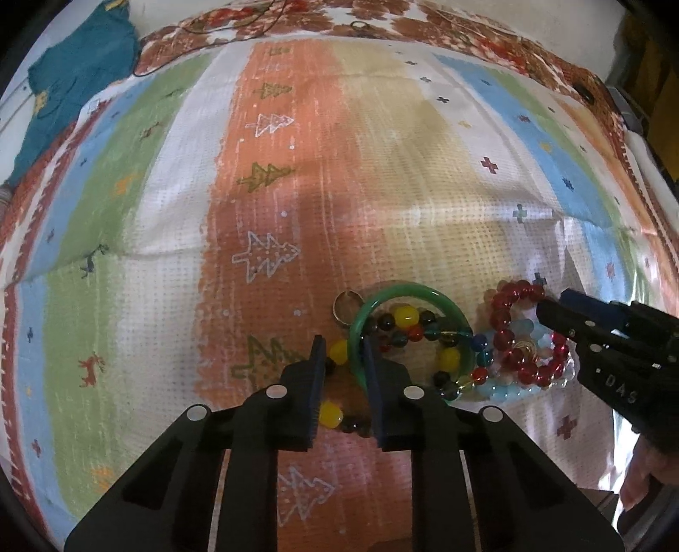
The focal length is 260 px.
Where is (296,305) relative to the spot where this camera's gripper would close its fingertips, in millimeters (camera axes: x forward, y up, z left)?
(10, 21, 26)

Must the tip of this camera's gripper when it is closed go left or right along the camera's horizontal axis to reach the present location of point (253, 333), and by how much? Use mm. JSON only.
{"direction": "left", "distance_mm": 48}

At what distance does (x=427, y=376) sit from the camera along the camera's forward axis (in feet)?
0.427

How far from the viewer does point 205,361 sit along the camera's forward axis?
0.120 meters

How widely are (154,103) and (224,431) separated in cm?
37.9

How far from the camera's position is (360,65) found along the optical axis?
0.254 metres

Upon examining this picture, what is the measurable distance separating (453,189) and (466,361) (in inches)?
4.83

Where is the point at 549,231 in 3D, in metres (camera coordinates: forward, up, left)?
(0.168, 0.041, -0.174)

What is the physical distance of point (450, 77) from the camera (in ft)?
0.888

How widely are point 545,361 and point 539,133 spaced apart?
1.049 ft

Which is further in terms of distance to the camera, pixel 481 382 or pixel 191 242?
pixel 191 242

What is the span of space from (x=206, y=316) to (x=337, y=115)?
19.8cm

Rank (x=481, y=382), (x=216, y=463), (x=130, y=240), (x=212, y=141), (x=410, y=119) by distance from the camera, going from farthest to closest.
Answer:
(x=410, y=119)
(x=212, y=141)
(x=130, y=240)
(x=481, y=382)
(x=216, y=463)

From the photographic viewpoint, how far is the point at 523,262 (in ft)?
0.519

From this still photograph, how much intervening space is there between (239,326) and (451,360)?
0.116 meters

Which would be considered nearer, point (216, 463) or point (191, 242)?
point (216, 463)

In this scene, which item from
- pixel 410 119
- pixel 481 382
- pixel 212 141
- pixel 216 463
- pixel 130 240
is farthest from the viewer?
pixel 410 119

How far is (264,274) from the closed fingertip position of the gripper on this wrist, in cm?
6.1

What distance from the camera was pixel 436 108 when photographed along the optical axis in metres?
0.221

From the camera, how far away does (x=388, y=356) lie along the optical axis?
0.443 feet

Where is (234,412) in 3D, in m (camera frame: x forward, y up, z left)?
(0.072, -0.043, 0.036)

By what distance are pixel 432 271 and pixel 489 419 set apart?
0.103 m

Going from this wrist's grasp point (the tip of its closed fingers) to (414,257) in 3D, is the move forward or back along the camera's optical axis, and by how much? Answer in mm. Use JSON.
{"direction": "forward", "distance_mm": 25}

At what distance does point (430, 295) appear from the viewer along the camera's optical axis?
141 millimetres

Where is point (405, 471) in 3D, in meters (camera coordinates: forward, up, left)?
(0.110, -0.103, -0.033)

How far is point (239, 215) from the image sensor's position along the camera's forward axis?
156 millimetres
